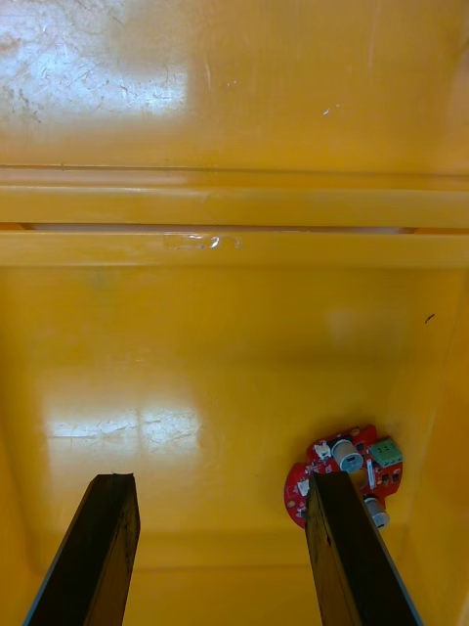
What depth would a depth sensor at the camera report for the point at (362, 170)?
Options: 20.9 centimeters | 10.3 centimeters | 42.5 centimeters
20.9 centimeters
Report the point-to-point distance between the point at (406, 243) and the point at (287, 260).
Options: 5.0 centimeters | 3.5 centimeters | 7.1 centimeters
5.0 centimeters
Which is farther from the spot the photo was taken from, the point at (287, 260) or the point at (24, 393)?
Options: the point at (24, 393) | the point at (287, 260)
the point at (24, 393)
Of the point at (284, 581) and the point at (229, 136), which sits deeper in the scene?
Options: the point at (229, 136) | the point at (284, 581)
the point at (284, 581)
